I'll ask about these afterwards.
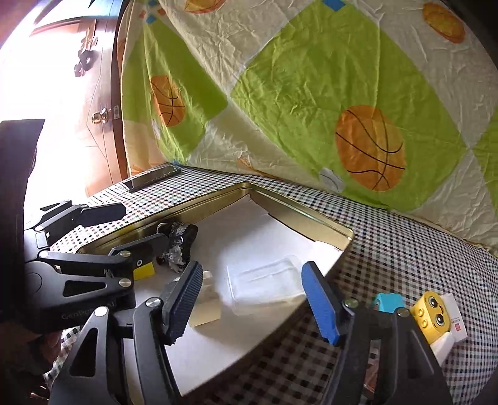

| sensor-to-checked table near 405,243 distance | 10.2in |
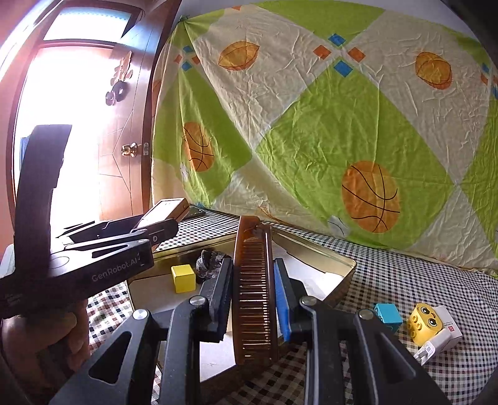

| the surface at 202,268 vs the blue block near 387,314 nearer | The blue block near 387,314 |
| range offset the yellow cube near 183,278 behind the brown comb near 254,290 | 4.9in |
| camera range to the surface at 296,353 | 6.3in |
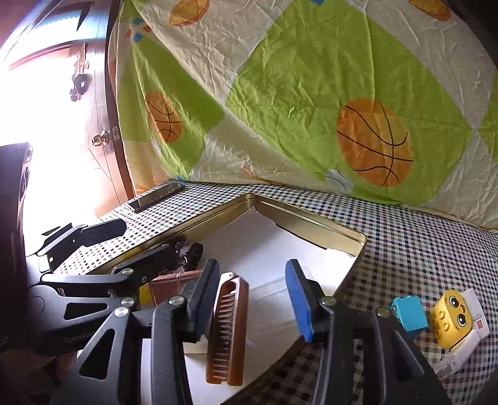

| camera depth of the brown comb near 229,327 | 3.7in |
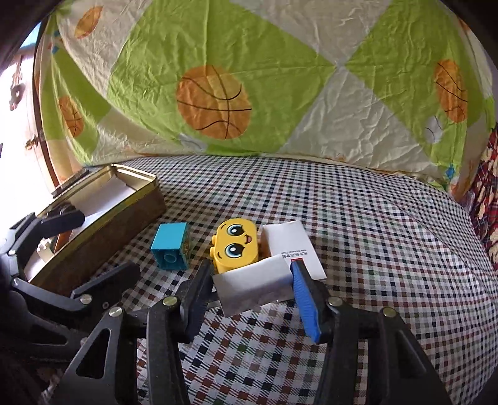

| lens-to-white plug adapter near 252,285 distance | 4.1in |
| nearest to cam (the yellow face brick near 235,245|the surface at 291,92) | The yellow face brick near 235,245 |
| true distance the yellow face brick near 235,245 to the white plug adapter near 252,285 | 2.6in |
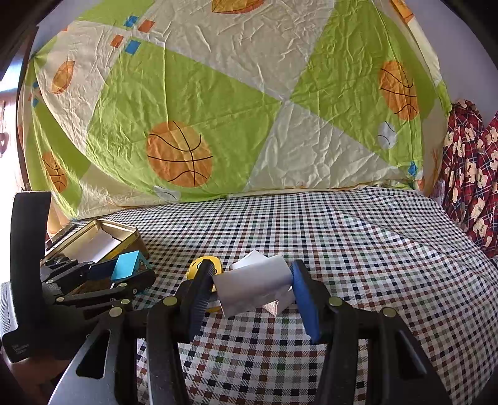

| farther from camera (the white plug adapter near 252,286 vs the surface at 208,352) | The surface at 208,352 |
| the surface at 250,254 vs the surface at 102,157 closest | The surface at 250,254 |
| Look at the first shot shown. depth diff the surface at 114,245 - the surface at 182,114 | -9.6in |
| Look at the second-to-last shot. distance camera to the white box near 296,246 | 6.7in |
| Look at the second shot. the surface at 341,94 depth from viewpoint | 13.6in |
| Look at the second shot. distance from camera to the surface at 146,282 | 9.2in |
